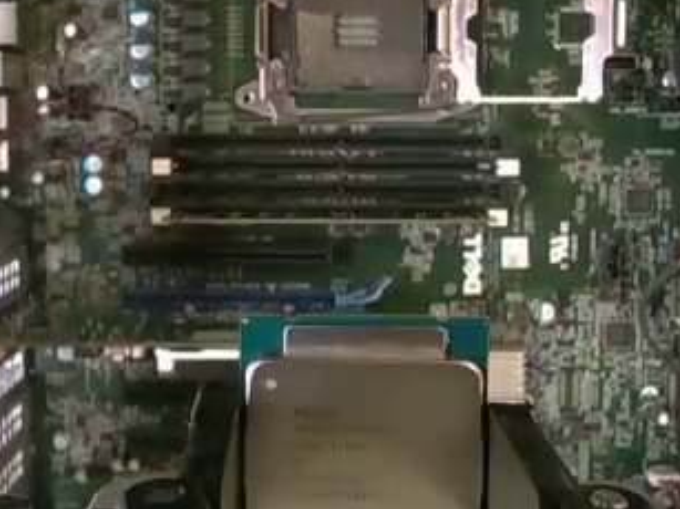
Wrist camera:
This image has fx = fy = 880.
How far into the scene is the cpu located at [359, 459], counting from the camera? No need to be exact.
Answer:
about 163 mm
How far into the scene is point [459, 432], counting from the camera? No need to be exact.
Answer:
about 163 mm
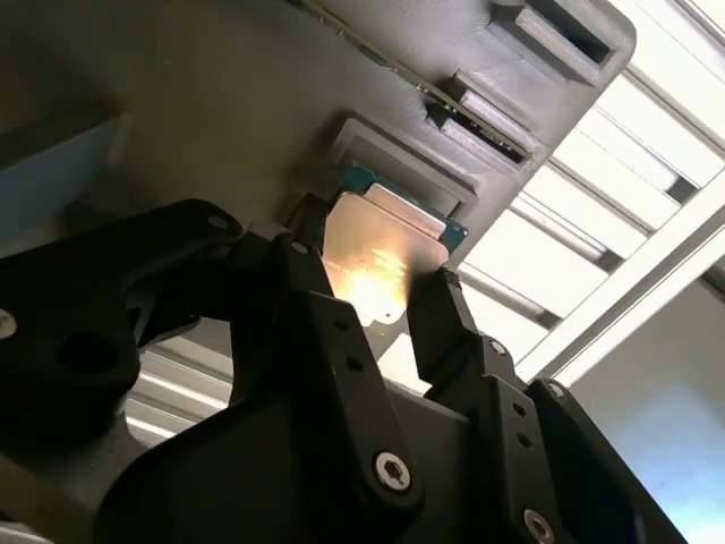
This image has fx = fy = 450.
How far into the scene is the cpu located at [386, 232], counting from the camera? No need to be exact.
Answer:
about 142 mm
How far into the scene is point [409, 430], counting from the camera? No need to be exact.
Answer:
about 80 mm
